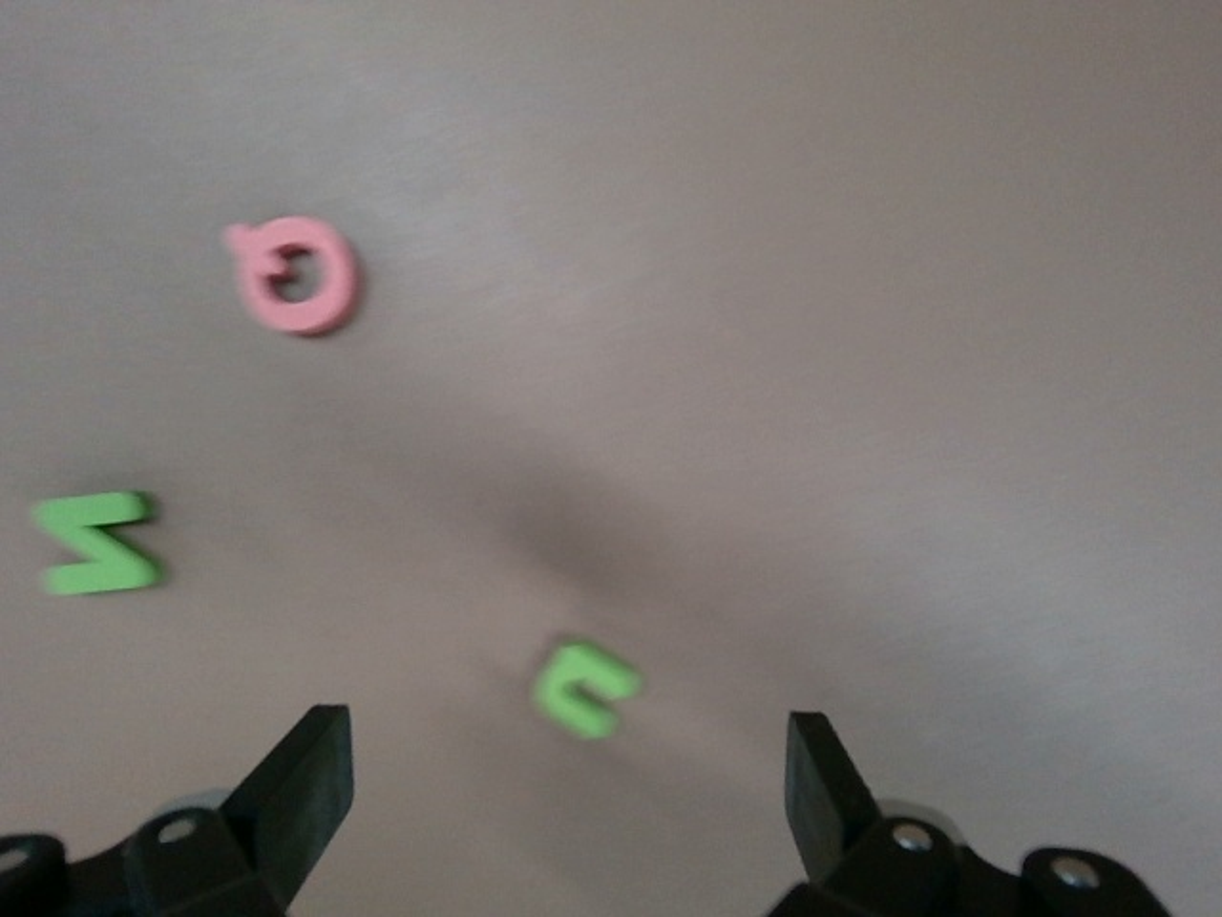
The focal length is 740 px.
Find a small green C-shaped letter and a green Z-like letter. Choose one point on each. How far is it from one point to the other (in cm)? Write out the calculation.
Small green C-shaped letter: at (583, 684), depth ≈ 22.9 cm
Green Z-like letter: at (96, 543), depth ≈ 22.4 cm
Offset across the image ≈ 15.5 cm
Depth offset = 22.9 − 22.4 = 0.5 cm
Total distance = √(offset across the image² + depth offset²) = √(15.5² + 0.5²) = 15.5 cm
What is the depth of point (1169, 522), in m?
0.222
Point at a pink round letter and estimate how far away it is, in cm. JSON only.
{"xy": [296, 277], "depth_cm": 22.2}
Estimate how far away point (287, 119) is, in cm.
21.8
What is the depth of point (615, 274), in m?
0.219
